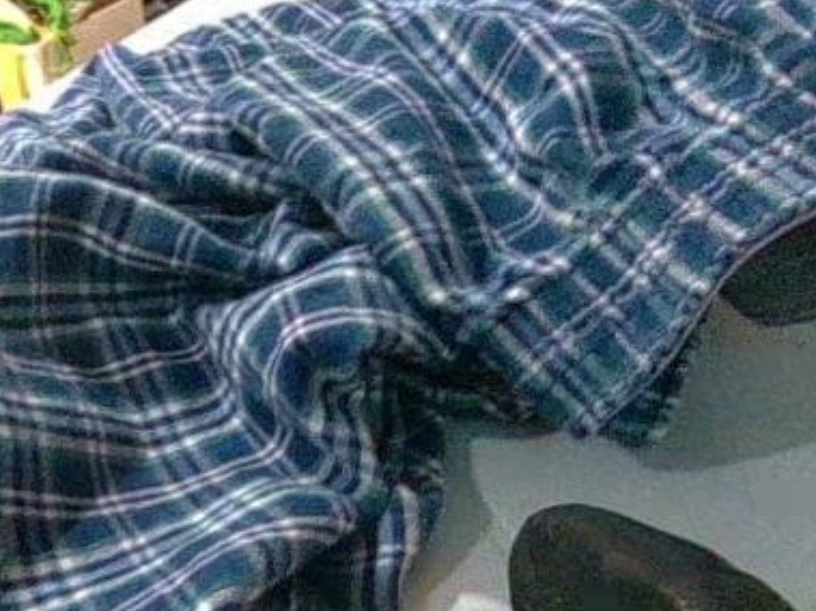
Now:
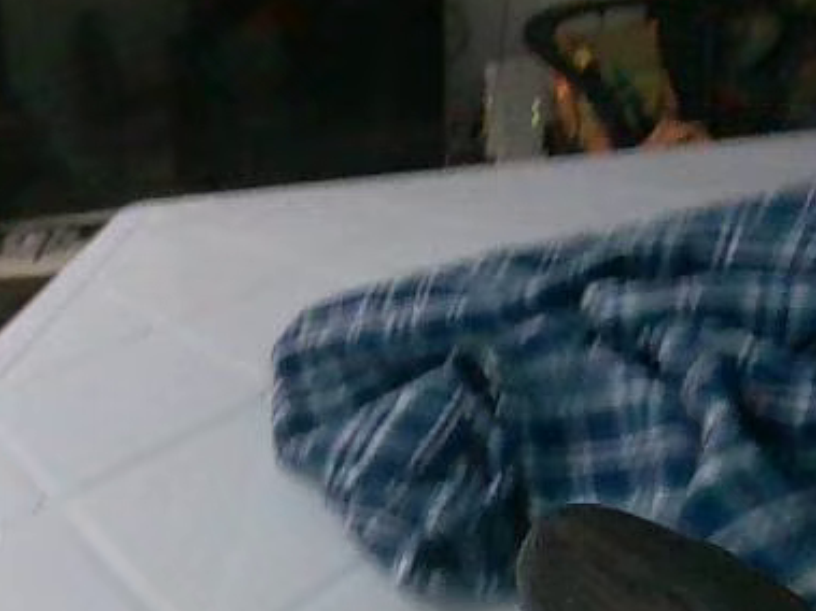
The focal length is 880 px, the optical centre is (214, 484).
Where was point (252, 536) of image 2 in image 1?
hidden
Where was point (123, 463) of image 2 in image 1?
hidden
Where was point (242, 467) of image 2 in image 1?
hidden
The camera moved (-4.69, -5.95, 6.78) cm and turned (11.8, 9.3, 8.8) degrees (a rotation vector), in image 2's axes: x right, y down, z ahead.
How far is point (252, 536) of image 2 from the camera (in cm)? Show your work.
Same point in image 1: hidden, so can't triangulate
Depth ≈ 28.8 cm
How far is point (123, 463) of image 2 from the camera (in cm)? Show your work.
Same point in image 1: hidden, so can't triangulate
Depth ≈ 34.4 cm
